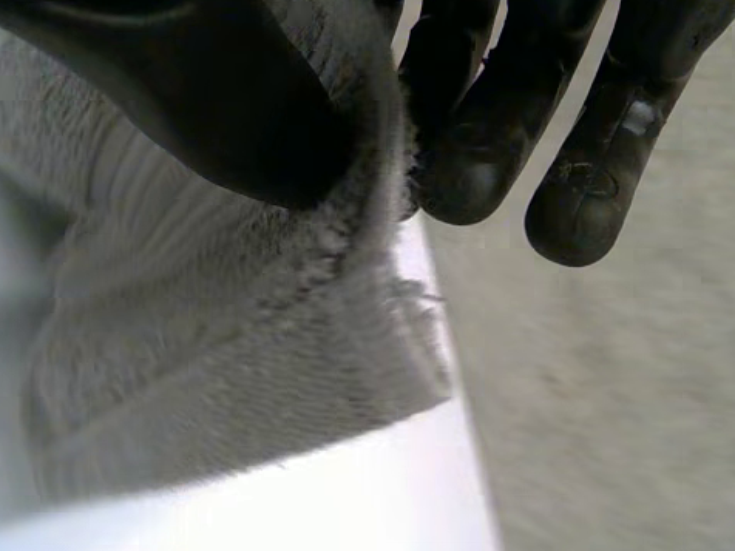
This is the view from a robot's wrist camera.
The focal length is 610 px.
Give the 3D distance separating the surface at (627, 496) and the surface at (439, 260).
33.2 cm
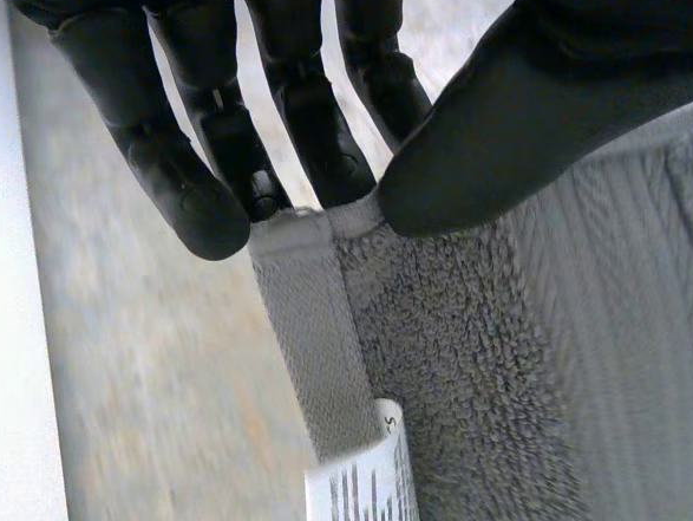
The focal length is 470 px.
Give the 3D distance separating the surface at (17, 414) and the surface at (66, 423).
7.2 cm
